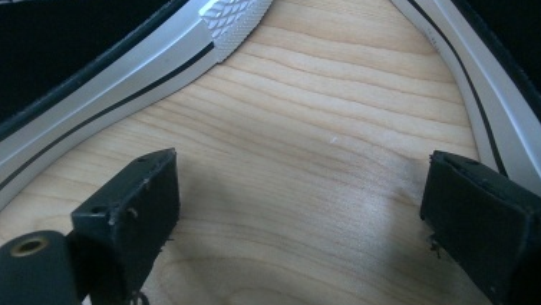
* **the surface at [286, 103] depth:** 0.124 metres
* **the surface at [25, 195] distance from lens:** 0.107 metres
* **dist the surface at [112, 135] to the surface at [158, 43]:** 0.041 metres
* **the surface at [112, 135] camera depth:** 0.118 metres
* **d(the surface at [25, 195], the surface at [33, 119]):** 0.037 metres
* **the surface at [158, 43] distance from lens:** 0.102 metres
